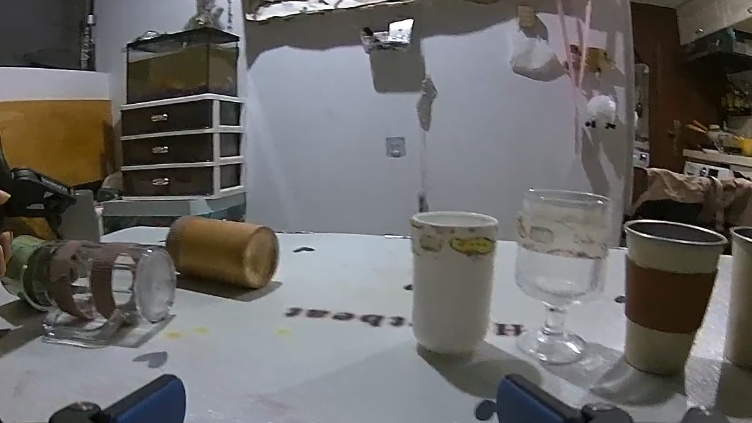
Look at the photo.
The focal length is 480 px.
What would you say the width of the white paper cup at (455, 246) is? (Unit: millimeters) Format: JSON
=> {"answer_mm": 59}
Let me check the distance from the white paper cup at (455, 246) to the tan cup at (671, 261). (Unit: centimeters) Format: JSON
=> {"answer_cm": 15.3}
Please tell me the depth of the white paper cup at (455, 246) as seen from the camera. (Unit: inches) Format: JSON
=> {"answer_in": 12.8}
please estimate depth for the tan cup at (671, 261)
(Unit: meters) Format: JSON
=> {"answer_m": 0.271}
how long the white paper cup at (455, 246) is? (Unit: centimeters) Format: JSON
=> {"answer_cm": 10.8}
